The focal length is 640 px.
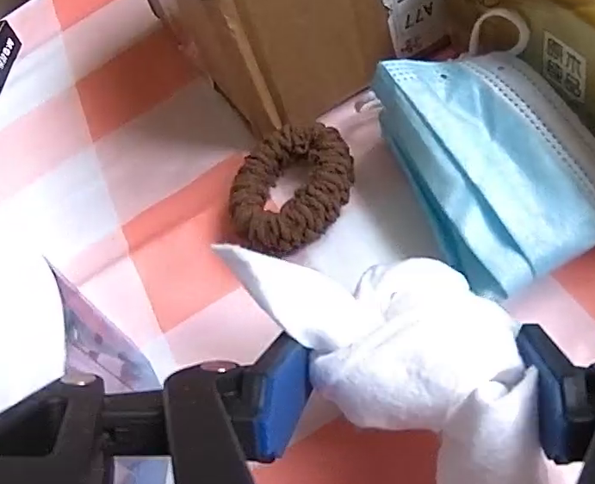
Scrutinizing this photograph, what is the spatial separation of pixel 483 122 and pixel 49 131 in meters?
0.213

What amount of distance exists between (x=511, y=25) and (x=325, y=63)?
6.7 centimetres

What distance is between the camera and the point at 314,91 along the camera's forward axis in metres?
0.228

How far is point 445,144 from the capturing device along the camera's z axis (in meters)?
0.175

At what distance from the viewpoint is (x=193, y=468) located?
78 mm

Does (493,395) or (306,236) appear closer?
(493,395)

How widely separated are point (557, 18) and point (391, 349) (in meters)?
0.107

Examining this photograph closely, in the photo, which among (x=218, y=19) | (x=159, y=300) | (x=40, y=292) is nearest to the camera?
(x=40, y=292)

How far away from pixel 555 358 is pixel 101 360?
113 mm

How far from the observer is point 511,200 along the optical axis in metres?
0.163

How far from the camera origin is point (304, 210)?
20.2 centimetres

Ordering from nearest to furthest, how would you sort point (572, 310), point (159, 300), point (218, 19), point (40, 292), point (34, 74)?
point (40, 292), point (572, 310), point (218, 19), point (159, 300), point (34, 74)

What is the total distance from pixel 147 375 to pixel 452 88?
0.130 metres

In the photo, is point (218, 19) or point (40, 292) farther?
point (218, 19)

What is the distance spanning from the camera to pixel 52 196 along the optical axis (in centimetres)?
26.8

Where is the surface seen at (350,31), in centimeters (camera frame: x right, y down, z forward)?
(1.7, -7.3, 21.5)

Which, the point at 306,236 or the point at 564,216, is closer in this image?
the point at 564,216

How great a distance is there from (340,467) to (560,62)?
5.26 inches

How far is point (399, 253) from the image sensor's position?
0.649 ft

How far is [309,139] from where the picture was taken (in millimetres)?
216

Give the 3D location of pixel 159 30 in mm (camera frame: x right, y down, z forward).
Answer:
(-74, -106, 314)

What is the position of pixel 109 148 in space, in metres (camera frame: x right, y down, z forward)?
(-0.084, -0.039, 0.273)

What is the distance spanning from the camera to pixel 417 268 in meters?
0.150
